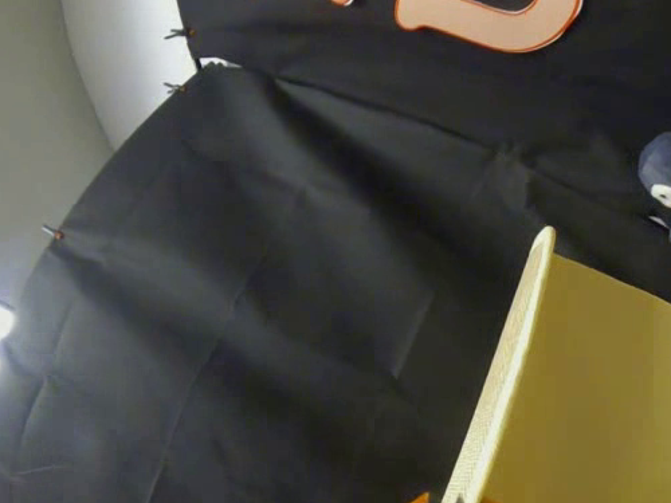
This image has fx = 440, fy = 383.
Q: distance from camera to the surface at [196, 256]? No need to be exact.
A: 875 mm.
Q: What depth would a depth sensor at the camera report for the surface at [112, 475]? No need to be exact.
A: 701 mm.
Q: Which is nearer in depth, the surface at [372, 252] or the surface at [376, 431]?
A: The surface at [376, 431].
